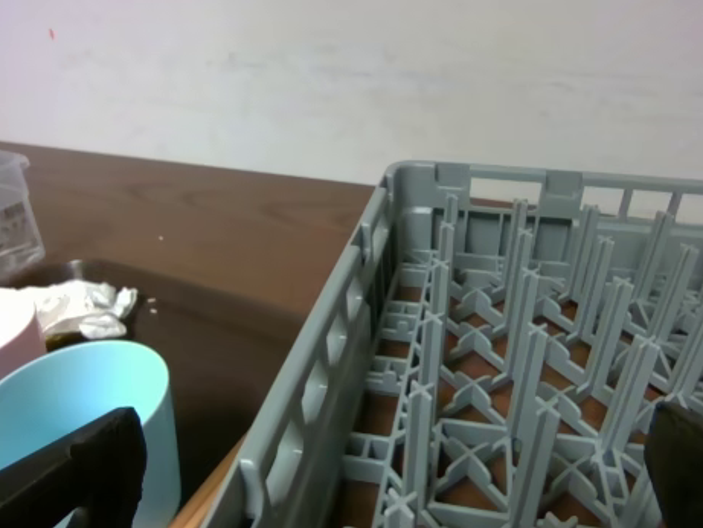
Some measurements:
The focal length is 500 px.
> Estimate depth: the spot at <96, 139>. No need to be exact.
78 cm
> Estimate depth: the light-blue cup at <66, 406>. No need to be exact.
25 cm
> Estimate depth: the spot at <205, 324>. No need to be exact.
40 cm
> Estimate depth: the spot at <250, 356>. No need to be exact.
36 cm
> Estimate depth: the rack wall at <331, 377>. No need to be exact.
26 cm
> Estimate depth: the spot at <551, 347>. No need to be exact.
33 cm
